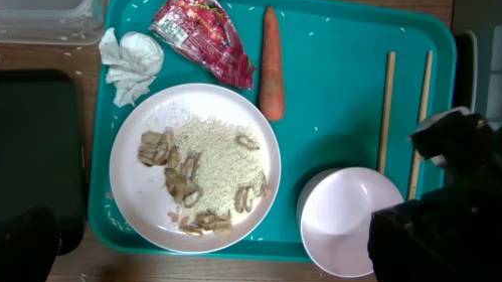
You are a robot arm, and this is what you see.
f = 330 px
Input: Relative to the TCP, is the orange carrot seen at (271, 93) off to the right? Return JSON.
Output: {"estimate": true}
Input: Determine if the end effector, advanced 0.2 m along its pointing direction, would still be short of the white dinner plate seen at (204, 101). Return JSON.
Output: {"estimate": true}
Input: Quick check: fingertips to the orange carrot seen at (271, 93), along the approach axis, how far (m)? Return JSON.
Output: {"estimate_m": 0.26}
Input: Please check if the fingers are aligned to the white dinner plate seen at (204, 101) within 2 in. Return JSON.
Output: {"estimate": false}
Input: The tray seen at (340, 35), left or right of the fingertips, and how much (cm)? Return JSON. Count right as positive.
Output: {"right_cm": 15}
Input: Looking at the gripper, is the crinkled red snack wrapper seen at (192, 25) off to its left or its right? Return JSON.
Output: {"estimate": "left"}
